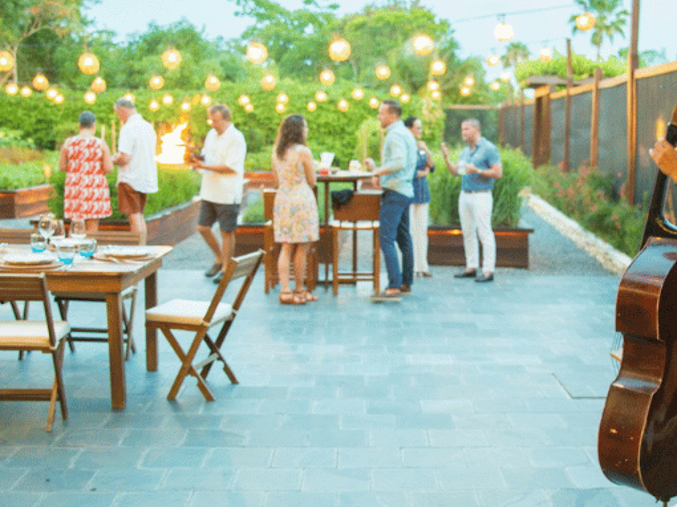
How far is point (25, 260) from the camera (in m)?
4.984
